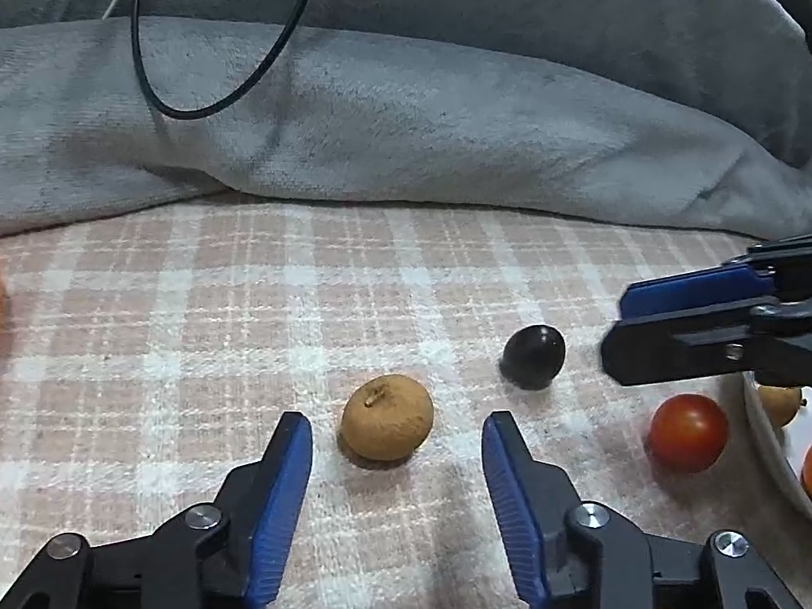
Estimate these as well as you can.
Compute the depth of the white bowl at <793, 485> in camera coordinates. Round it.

13 cm

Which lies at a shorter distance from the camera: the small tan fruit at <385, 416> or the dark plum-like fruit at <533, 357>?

The small tan fruit

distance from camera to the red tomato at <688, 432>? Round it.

15 cm

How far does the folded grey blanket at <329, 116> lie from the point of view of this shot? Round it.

19 cm

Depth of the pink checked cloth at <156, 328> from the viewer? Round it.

15 cm

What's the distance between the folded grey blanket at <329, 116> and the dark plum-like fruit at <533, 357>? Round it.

13 cm

